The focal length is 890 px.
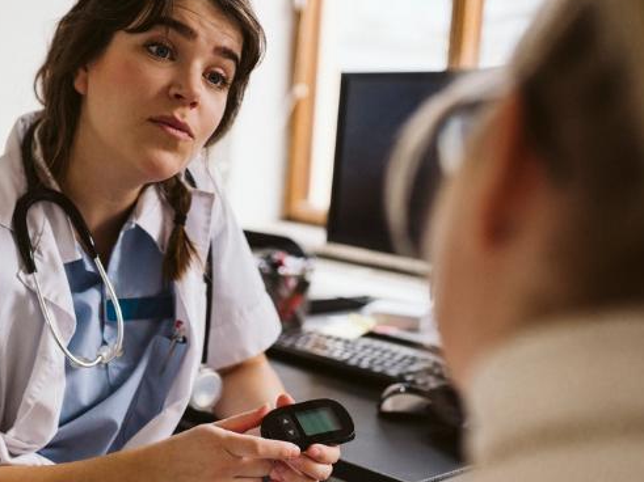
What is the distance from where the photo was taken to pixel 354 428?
1.05 metres

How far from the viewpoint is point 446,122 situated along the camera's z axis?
45cm

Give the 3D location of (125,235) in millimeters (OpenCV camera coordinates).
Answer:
(-275, -8, 1231)

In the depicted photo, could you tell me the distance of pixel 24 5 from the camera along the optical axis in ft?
7.41

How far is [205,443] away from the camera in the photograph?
3.11 ft

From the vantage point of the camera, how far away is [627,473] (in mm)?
321

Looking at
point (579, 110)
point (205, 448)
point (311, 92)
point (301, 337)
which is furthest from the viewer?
point (311, 92)

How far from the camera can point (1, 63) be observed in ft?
7.34

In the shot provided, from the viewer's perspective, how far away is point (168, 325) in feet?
4.02

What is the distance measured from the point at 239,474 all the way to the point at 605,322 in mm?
689

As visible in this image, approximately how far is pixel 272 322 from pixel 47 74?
0.50 meters

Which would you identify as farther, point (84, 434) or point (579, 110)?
point (84, 434)

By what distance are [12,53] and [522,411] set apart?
85.4 inches

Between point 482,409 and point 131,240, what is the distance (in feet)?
3.06

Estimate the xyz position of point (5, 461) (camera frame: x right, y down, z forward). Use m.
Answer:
(-0.37, 0.26, 1.01)

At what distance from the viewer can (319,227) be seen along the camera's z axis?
2.67m

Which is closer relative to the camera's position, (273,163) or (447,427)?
(447,427)

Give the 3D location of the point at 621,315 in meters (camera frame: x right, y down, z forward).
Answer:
(0.11, 0.03, 0.33)

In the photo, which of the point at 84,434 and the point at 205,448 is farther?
the point at 84,434

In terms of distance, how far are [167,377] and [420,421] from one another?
1.14 ft

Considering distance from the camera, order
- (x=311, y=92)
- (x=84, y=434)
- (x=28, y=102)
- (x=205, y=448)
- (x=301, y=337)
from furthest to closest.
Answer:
(x=311, y=92) → (x=28, y=102) → (x=301, y=337) → (x=84, y=434) → (x=205, y=448)

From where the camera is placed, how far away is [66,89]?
3.84 feet

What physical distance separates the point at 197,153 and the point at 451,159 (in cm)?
87
